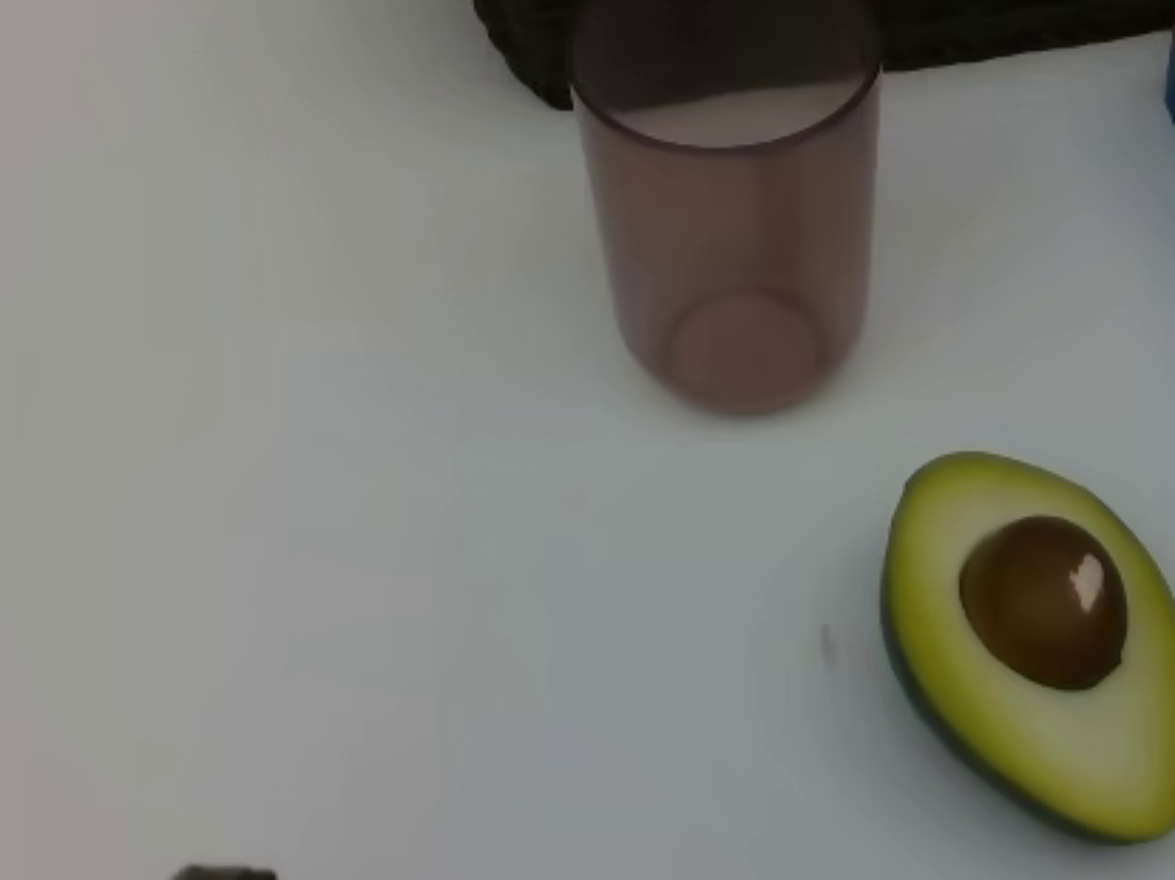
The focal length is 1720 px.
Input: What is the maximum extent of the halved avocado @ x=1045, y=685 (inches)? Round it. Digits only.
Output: 3
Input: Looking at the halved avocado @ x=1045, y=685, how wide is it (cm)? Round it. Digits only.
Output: 6
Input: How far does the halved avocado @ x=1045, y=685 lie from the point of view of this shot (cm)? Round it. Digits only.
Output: 35
